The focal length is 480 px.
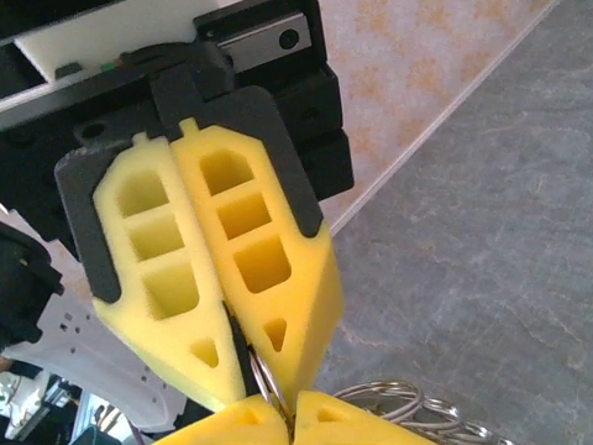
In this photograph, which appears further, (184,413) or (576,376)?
(184,413)

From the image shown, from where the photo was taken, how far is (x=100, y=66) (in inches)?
5.40

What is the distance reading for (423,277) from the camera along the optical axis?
22.08 inches

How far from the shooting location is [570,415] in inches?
14.23

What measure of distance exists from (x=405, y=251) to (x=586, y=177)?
0.216 m

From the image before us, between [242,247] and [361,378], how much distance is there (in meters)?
0.476

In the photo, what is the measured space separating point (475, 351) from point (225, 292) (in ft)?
1.351

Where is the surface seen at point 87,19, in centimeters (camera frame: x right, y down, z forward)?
(-5.4, -5.2, 12.5)

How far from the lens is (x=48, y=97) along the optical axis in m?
0.122

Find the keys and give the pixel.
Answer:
(489, 441)

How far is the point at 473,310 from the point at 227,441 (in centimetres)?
45.6

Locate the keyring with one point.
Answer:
(266, 376)

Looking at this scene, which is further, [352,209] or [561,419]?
[352,209]

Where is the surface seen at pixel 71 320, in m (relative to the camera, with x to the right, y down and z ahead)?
(-0.210, 0.092, 0.446)

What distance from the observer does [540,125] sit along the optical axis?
1.829 feet

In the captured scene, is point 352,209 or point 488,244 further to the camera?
point 352,209

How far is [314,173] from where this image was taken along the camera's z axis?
0.165 metres

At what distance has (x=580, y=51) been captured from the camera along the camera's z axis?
0.578 m

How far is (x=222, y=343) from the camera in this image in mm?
94
